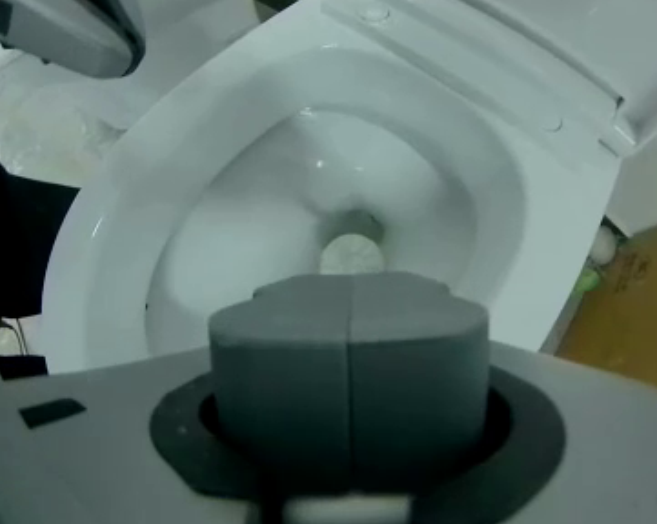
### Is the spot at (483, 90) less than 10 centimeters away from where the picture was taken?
No.

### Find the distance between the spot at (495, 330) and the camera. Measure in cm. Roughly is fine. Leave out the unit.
16

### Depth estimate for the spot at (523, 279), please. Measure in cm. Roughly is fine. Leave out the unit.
17

